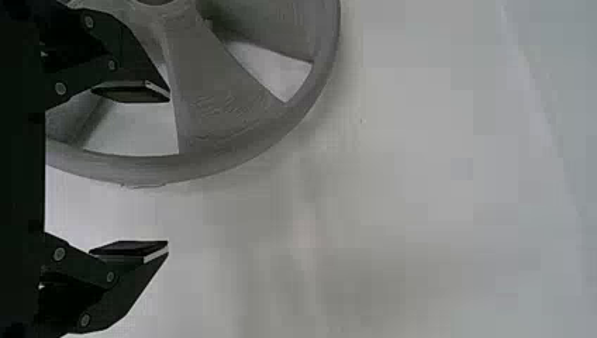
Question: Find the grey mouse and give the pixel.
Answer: I can't tell, because I don't see any grey mouse.

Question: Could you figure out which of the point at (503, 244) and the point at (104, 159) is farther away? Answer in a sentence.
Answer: The point at (503, 244) is the more distant one.

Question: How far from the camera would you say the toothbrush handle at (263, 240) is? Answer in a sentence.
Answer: I don't see any toothbrush handle in this image.

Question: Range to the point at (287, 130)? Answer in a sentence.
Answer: It's about 9.1 in away.

